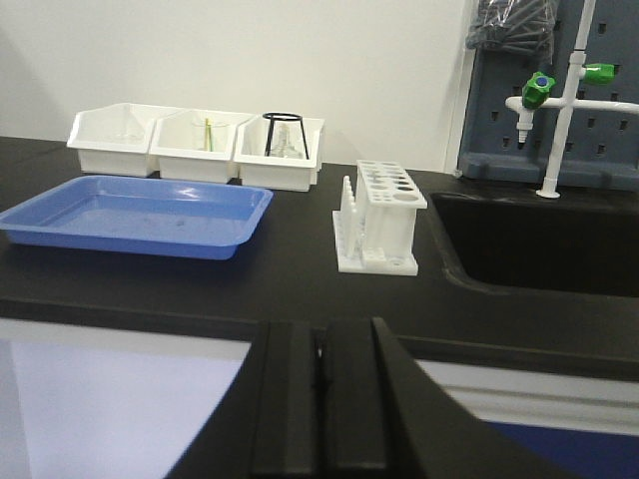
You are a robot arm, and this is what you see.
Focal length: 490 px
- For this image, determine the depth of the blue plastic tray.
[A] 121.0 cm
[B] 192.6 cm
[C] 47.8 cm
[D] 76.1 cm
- [D] 76.1 cm
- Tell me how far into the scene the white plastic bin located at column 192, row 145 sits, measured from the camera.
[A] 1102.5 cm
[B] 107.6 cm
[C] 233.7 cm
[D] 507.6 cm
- [B] 107.6 cm
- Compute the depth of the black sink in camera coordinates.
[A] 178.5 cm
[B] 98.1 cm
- [B] 98.1 cm
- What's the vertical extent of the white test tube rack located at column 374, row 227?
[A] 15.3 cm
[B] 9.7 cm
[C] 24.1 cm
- [B] 9.7 cm
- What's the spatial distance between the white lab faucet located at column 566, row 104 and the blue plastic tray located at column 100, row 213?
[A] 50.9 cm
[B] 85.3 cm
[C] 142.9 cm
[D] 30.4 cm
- [B] 85.3 cm
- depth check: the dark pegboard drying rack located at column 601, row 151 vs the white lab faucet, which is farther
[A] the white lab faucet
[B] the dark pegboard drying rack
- [B] the dark pegboard drying rack
